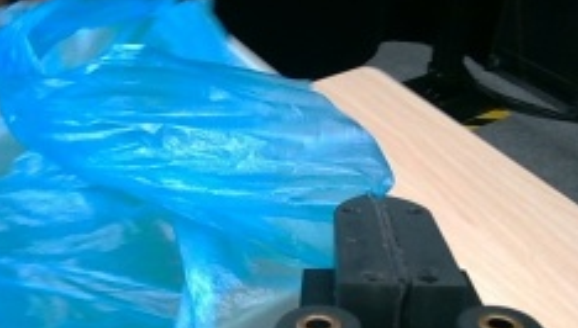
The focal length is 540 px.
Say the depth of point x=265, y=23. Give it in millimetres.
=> Around 1498 millimetres.
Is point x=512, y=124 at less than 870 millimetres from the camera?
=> nope
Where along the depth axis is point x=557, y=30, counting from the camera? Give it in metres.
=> 1.698 metres from the camera.
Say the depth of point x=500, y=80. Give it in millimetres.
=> Estimated at 1955 millimetres.
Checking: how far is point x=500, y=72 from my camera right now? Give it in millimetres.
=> Approximately 1909 millimetres.
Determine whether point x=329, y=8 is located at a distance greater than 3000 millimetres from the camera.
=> nope
